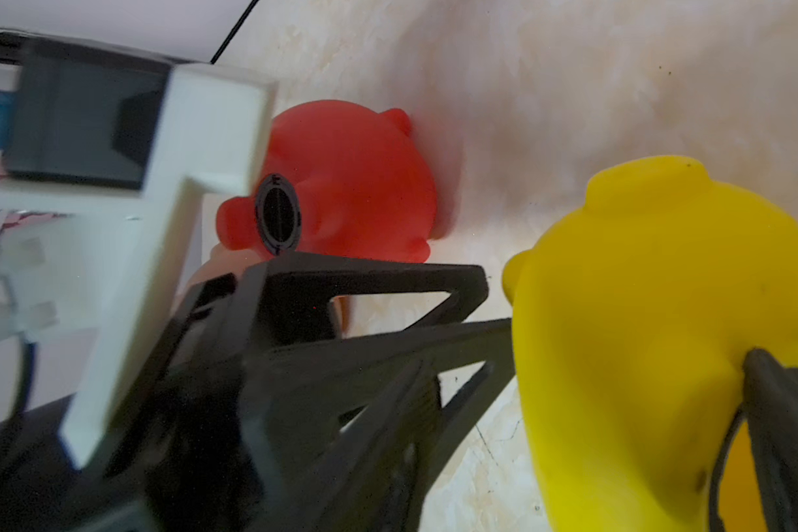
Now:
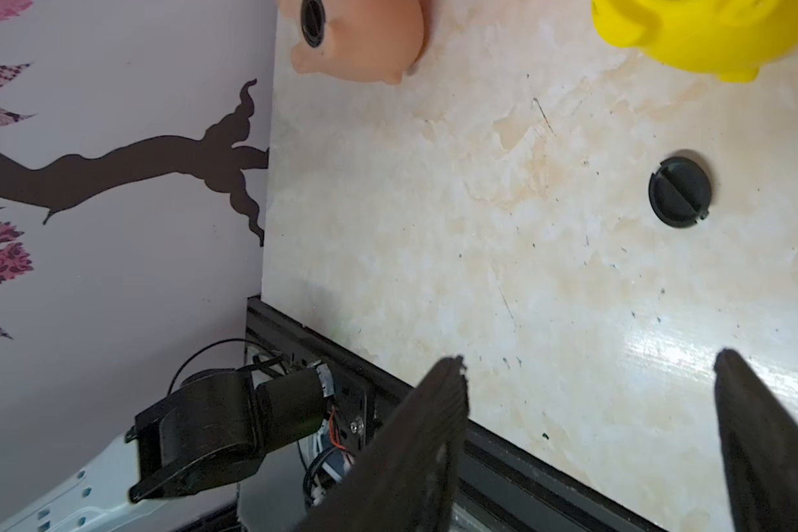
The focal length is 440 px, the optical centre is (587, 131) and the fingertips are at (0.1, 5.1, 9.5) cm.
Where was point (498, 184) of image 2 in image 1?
[443, 524]
